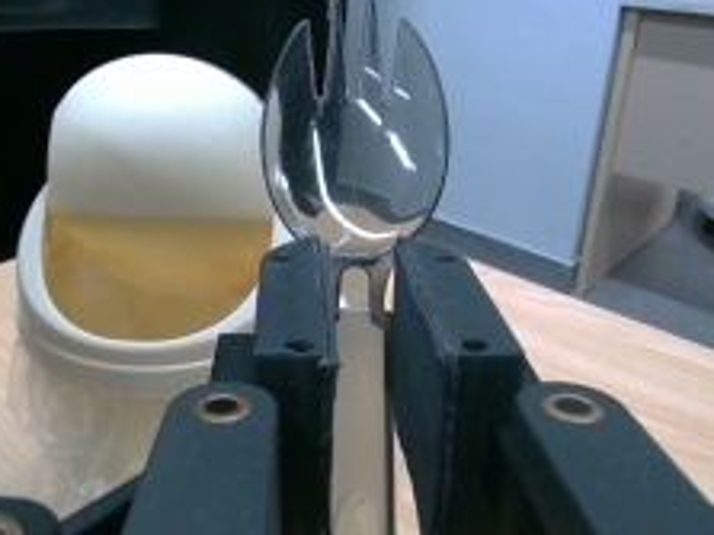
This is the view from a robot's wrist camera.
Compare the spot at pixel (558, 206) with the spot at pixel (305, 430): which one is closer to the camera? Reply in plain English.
The spot at pixel (305, 430) is in front.

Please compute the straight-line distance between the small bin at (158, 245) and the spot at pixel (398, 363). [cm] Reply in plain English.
Straight line: 20.3 centimetres.

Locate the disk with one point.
I'd need a view that shows the disk, and this one doesn't.

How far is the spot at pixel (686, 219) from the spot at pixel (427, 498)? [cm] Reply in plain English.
Around 225.3 centimetres, point to point.

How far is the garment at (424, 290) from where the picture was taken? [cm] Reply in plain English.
I don't see any garment in this image.

